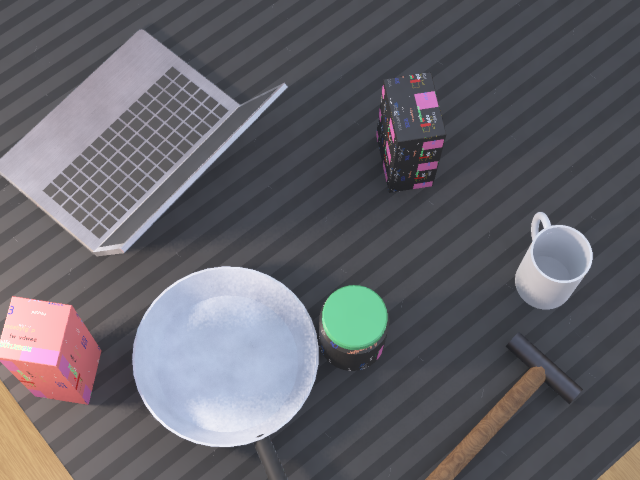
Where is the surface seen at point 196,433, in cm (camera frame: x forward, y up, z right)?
(137.1, -24.6, -15.7)

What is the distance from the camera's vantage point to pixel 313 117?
5.140ft

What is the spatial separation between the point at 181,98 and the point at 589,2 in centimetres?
63.7

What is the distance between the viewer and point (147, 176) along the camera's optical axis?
4.973ft

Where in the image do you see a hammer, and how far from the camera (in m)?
(509, 405), 1.389 m

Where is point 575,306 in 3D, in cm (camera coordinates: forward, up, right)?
(146.6, -9.0, 34.7)

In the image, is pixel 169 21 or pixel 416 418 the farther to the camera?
pixel 169 21

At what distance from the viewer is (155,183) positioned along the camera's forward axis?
59.53 inches

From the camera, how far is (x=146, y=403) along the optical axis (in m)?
1.364

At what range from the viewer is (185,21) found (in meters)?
1.624

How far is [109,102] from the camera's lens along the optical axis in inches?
61.34

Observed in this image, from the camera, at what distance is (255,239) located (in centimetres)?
149.6

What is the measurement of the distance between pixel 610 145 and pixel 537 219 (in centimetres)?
20.7

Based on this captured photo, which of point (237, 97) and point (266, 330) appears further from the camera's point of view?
point (237, 97)

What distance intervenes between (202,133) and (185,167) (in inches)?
4.21

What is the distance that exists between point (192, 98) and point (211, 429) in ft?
1.581

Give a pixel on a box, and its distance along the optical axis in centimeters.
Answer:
[410,132], 138.0 centimeters

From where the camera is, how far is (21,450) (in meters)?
2.249
